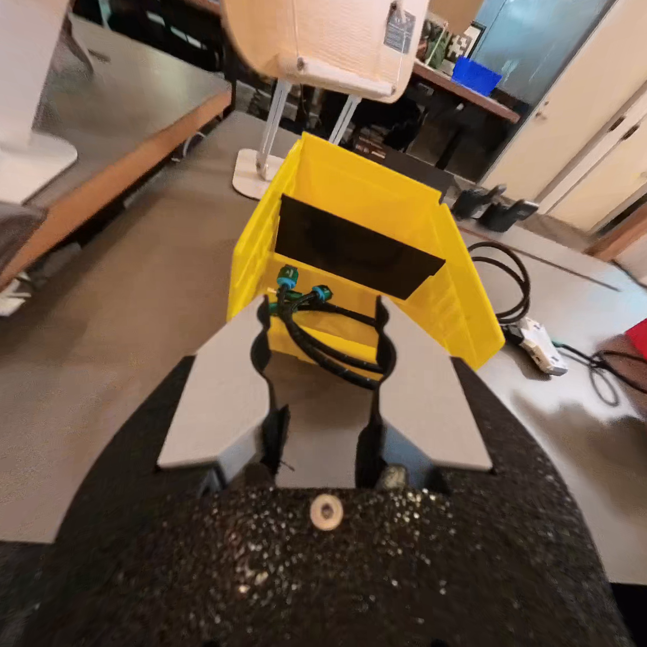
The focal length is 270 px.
Pixel (22,425) sits 7 inches from the camera.
Measured from the camera, the white switch at (541,346) sits behind the grey worktop at (115,343) by 7 inches.
Pixel (1,342) has a depth from the camera of 7 inches.
